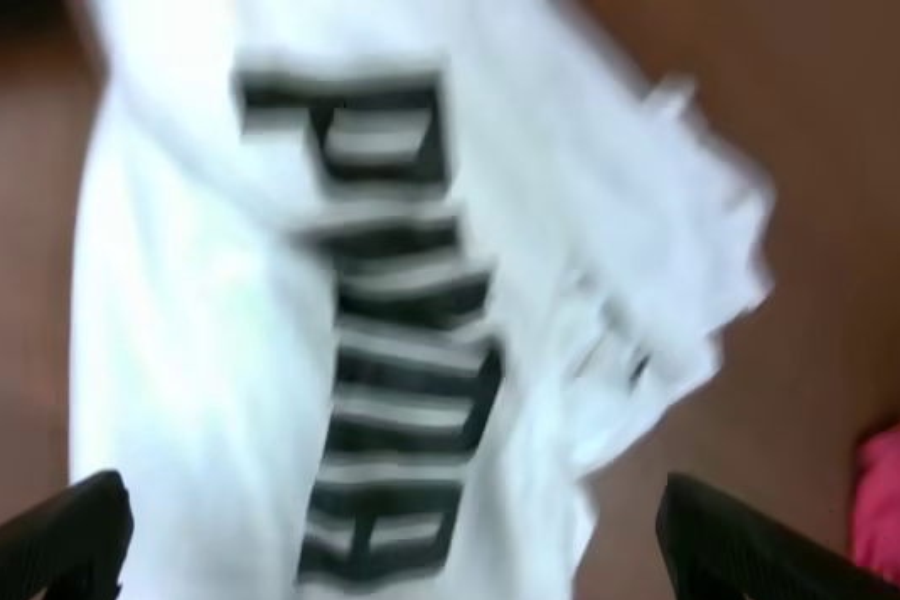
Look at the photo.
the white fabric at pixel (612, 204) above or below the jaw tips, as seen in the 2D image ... above
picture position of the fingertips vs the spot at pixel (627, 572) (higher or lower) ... higher
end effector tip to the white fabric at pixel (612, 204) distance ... 282 mm
